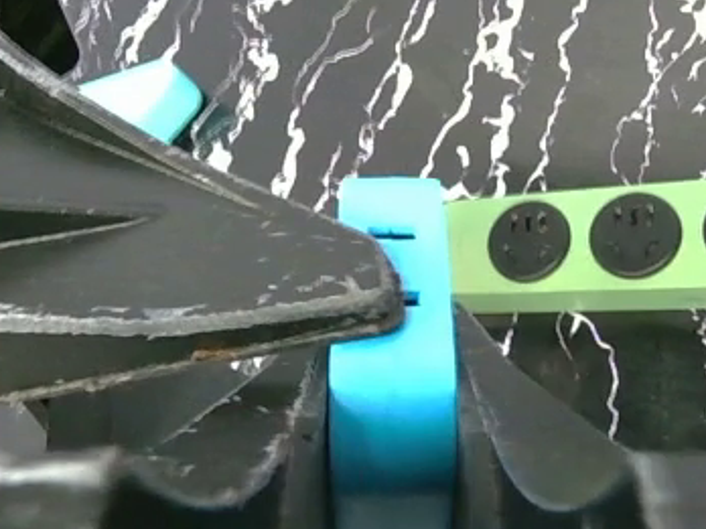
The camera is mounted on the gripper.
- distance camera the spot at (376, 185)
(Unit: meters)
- Approximately 0.130m.
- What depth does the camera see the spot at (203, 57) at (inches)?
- Around 21.0in.
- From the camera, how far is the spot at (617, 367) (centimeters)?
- That's 33.1cm.
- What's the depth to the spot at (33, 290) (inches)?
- It's roughly 4.2in from the lens.
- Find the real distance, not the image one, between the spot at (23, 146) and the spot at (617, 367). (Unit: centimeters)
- 26.8cm
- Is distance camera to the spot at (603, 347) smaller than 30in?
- Yes.
